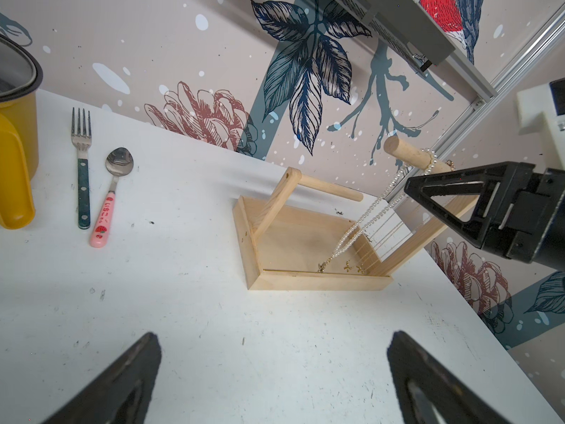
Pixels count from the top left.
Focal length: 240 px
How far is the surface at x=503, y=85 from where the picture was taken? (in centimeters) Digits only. 70.9
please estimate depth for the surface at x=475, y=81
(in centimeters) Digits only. 65.6
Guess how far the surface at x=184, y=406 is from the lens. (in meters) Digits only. 0.216
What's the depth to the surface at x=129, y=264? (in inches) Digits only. 10.7
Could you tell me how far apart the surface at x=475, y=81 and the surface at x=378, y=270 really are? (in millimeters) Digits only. 575
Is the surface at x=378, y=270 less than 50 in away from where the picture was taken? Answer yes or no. Yes
